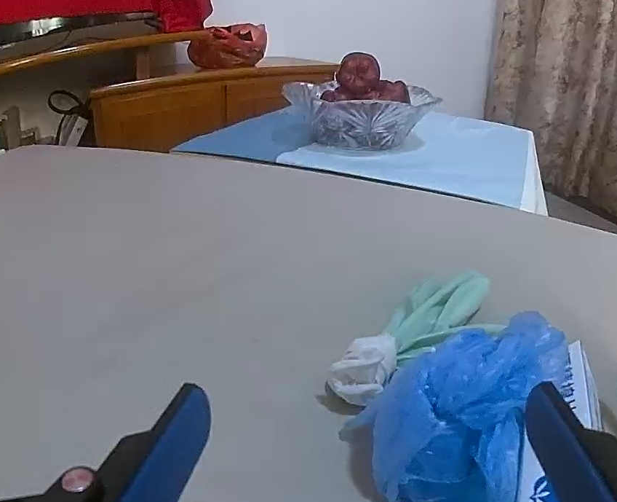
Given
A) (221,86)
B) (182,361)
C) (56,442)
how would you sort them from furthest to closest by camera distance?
1. (221,86)
2. (182,361)
3. (56,442)

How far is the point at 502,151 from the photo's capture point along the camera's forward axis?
74.5 cm

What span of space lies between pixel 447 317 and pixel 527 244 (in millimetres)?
195

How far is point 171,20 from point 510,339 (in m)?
1.327

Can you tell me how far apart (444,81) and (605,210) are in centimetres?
109.4

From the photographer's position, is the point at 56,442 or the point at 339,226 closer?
the point at 56,442

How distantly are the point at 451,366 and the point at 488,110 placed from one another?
2.629 metres

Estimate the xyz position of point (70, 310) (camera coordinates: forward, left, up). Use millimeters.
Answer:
(321, 192, -44)

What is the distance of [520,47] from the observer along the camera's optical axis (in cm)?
209.5

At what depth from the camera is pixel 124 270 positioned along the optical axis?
375mm

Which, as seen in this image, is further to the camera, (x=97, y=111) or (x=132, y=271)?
(x=97, y=111)

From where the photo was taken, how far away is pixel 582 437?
0.255ft

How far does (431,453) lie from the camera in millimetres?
158

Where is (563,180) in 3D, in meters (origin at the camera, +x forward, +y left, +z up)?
(2.032, -1.303, 0.384)

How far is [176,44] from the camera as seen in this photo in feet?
4.410

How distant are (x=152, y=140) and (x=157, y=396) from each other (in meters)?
1.104

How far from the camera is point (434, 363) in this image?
0.535 feet

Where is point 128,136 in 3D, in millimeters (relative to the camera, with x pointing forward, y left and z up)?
(1169, 514, 322)

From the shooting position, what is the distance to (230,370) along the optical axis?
26.7cm

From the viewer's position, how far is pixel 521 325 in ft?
0.534

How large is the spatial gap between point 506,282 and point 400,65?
6.486 feet

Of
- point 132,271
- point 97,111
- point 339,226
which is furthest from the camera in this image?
point 97,111
